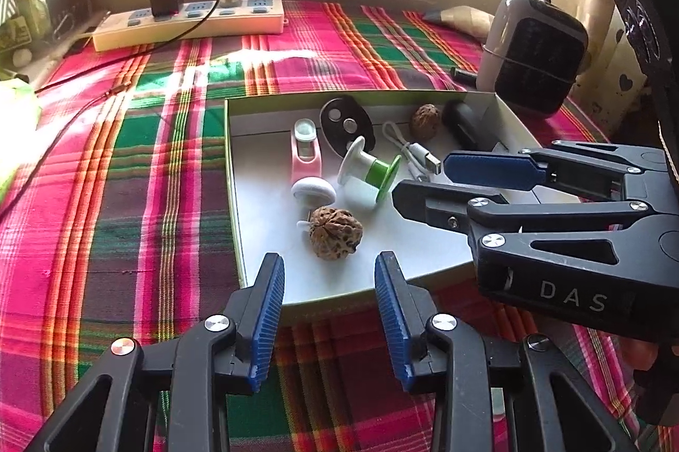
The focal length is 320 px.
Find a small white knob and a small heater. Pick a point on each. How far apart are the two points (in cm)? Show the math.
Small white knob: at (313, 190), depth: about 17.8 cm
Small heater: at (531, 55), depth: about 25.9 cm
Difference in the image plane: about 25.0 cm
Depth difference = 25.9 - 17.8 = 8.1 cm
Straight-line distance = sqrt(difference in the image plane^2 + depth difference^2) = sqrt(25.0^2 + 8.1^2) = 26.3 cm
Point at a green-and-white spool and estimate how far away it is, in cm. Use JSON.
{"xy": [370, 175], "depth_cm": 19.5}
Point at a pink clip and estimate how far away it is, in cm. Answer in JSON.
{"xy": [305, 149], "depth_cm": 20.6}
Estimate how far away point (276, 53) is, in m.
0.322
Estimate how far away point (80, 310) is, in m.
0.130
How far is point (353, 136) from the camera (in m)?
0.221
